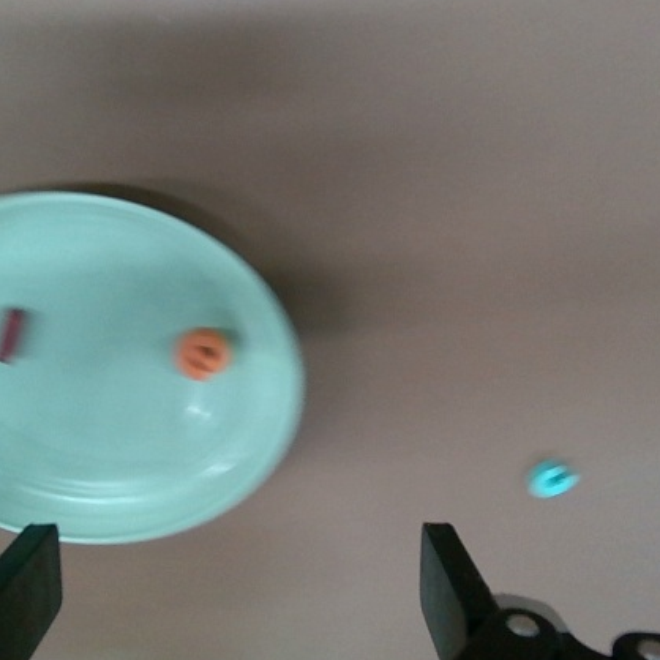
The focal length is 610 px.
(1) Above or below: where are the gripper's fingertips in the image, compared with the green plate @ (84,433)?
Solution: below
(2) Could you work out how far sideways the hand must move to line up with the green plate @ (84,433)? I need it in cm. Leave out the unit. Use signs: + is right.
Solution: -9.3
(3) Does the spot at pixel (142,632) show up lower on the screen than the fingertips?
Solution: yes
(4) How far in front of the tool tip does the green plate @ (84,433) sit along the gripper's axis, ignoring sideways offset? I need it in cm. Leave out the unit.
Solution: 15.6
